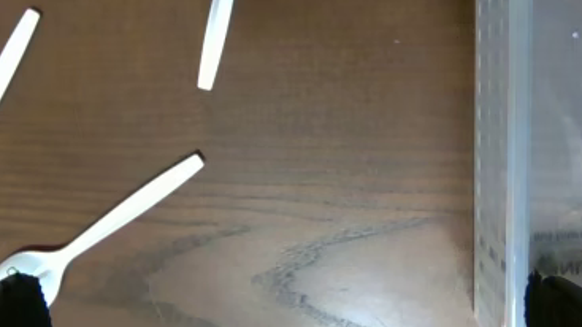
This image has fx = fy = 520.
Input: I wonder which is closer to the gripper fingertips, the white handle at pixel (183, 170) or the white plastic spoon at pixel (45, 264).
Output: the white handle
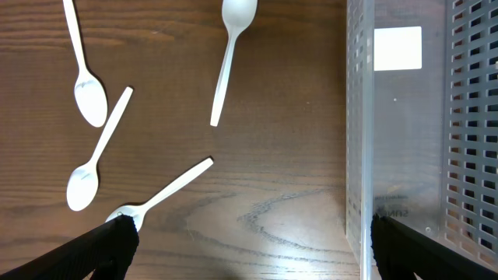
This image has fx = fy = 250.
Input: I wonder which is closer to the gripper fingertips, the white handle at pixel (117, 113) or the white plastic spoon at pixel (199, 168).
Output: the white plastic spoon
